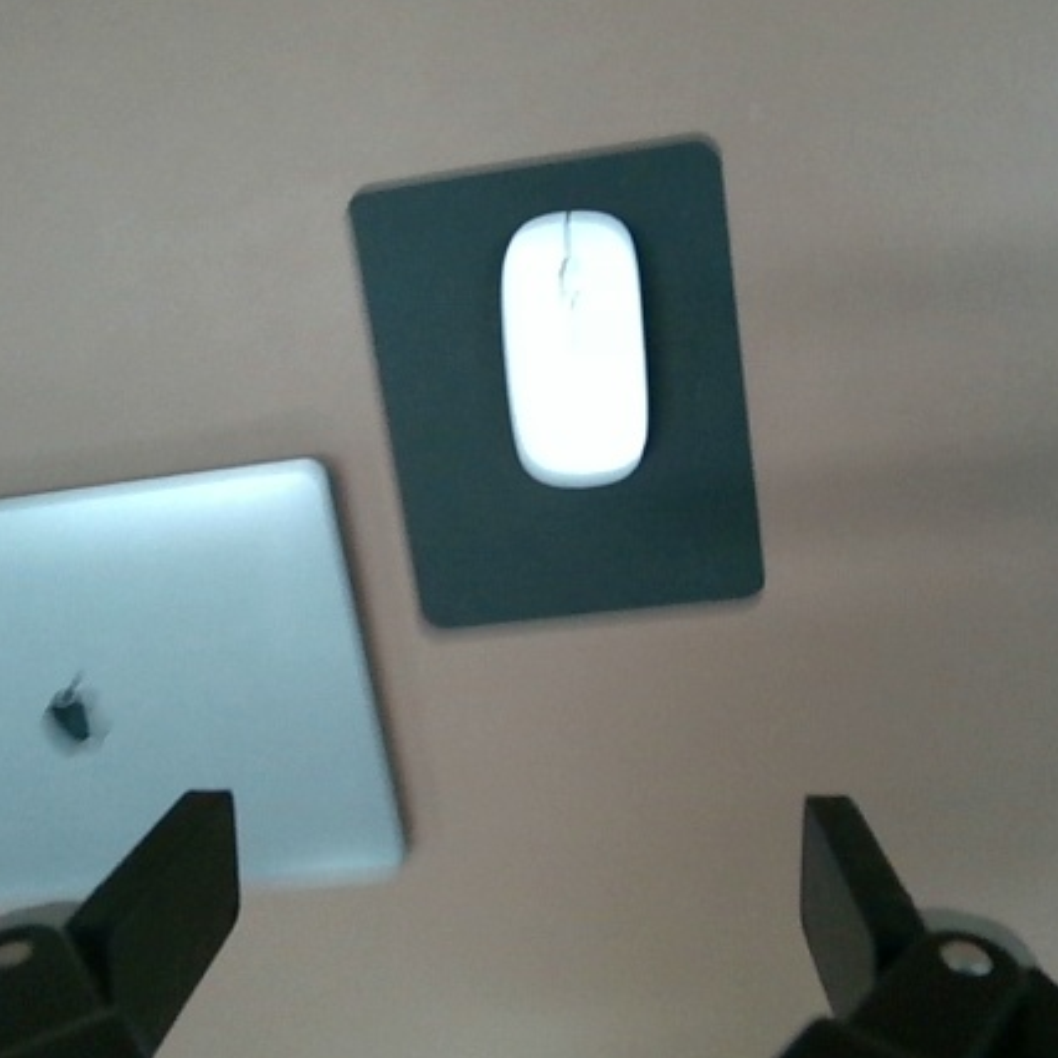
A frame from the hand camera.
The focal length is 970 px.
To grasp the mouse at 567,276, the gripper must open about 59 millimeters.
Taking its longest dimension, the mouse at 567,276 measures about 121 millimeters.
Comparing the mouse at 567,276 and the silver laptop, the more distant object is the silver laptop.
